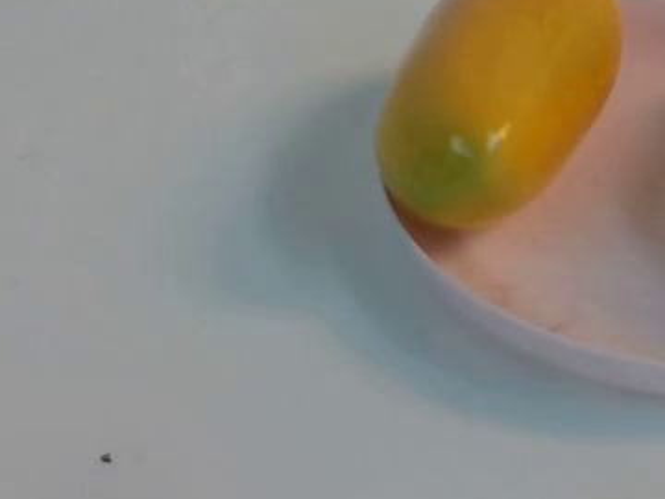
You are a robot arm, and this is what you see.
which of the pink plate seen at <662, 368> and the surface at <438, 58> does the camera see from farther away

The surface at <438, 58>.

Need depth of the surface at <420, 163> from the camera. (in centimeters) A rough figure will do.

Approx. 29 centimeters.

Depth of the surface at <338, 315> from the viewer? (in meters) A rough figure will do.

Approx. 0.31 meters.

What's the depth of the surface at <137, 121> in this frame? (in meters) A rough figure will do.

Approx. 0.40 meters.

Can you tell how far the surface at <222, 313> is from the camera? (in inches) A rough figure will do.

Approx. 12 inches.

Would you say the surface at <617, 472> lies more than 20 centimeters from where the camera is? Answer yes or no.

Yes.

